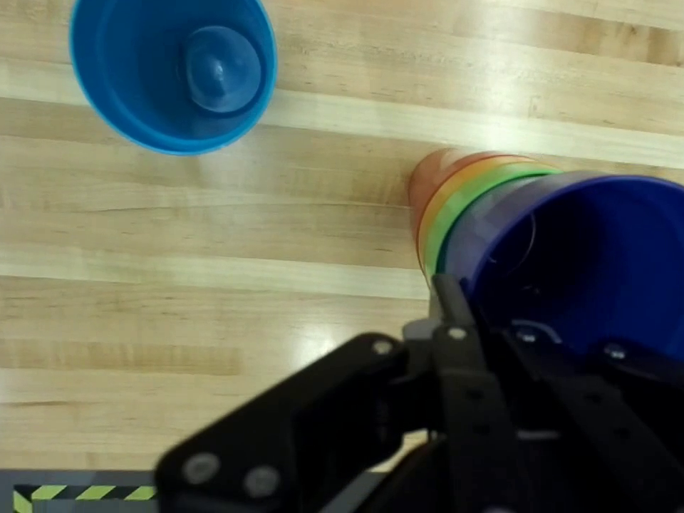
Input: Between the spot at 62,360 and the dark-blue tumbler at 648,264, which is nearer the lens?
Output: It looks like the dark-blue tumbler at 648,264 is nearer.
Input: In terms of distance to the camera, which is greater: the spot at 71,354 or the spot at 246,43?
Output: My answer is the spot at 71,354.
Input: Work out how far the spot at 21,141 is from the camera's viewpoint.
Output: The depth is 0.383 meters.
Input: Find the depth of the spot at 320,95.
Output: It's 0.389 meters away.
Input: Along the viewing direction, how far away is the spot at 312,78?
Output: 0.385 meters, roughly.
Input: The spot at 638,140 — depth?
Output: 0.420 meters from the camera.
